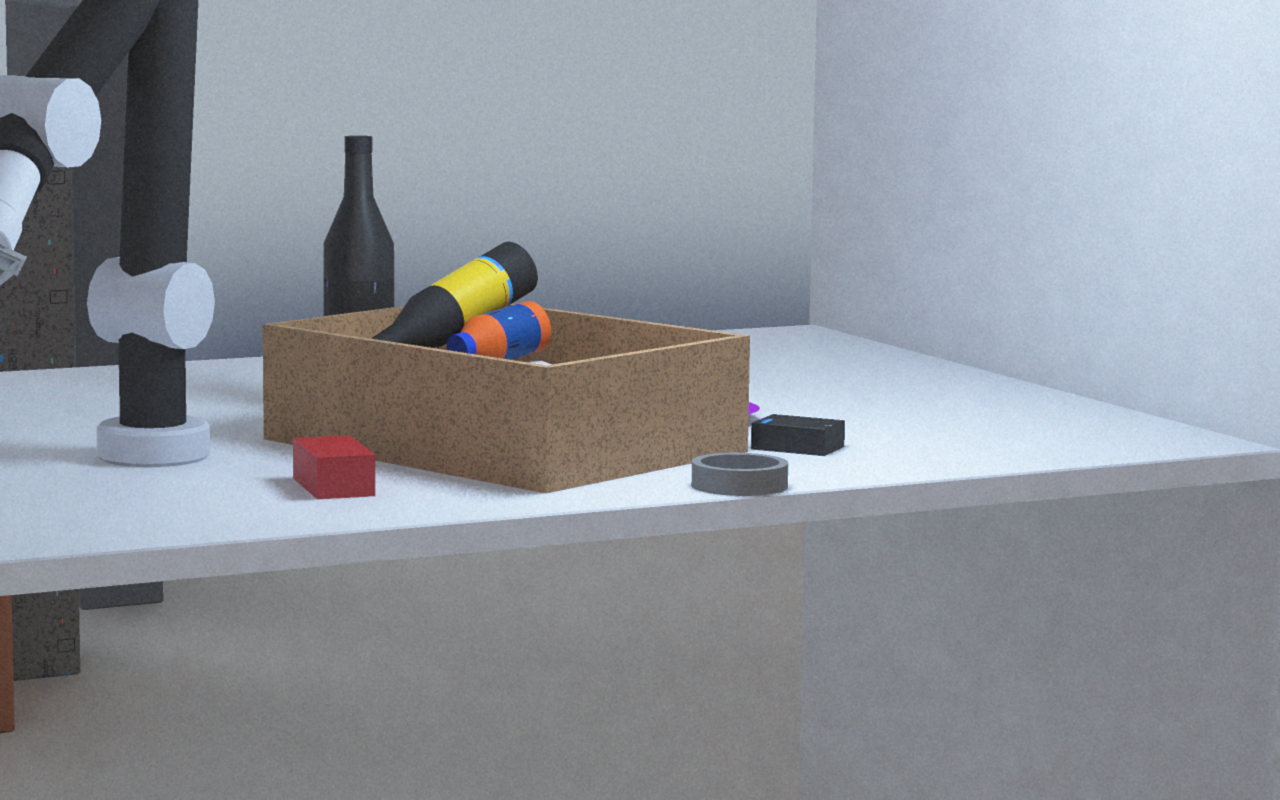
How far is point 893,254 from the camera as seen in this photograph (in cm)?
366.4

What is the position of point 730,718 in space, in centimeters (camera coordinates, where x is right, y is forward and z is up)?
(14.3, 457.0, -50.5)

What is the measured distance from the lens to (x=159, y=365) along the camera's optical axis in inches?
111.21

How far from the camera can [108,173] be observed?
5.11 m

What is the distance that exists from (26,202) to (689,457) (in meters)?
0.69

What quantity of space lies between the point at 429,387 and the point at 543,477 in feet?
0.55

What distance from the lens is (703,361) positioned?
2867 mm

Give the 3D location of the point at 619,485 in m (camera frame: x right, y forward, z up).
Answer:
(-0.020, 2.758, -0.082)

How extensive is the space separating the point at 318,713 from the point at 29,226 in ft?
2.98

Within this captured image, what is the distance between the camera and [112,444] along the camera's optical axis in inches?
111.12

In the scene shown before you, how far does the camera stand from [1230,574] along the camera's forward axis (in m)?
3.08

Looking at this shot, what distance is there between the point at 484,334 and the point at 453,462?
0.19 metres

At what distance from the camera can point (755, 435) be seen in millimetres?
2946

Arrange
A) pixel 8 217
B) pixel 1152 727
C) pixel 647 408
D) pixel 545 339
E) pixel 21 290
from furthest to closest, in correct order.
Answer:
pixel 21 290 → pixel 1152 727 → pixel 545 339 → pixel 647 408 → pixel 8 217

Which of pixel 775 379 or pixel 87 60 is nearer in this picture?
pixel 87 60

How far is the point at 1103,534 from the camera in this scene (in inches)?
129.35

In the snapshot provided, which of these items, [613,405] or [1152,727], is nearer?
[613,405]
